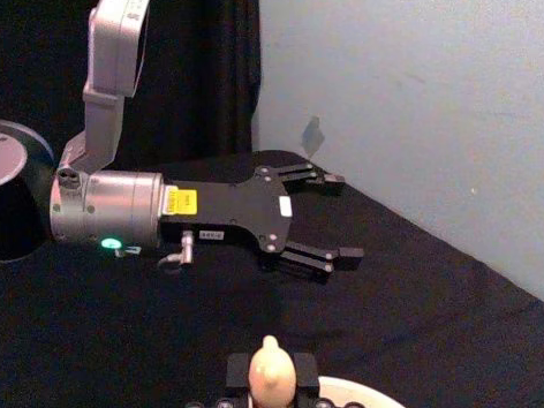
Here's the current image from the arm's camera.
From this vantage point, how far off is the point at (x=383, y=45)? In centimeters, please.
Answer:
61.6 cm
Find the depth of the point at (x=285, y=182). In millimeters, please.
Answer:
369 mm
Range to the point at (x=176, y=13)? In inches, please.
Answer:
33.9 in
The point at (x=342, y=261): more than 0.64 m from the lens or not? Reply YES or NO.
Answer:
NO
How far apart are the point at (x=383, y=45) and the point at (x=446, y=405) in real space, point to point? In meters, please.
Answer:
0.454 m
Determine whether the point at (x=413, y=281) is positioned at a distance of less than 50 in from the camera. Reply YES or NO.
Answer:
YES
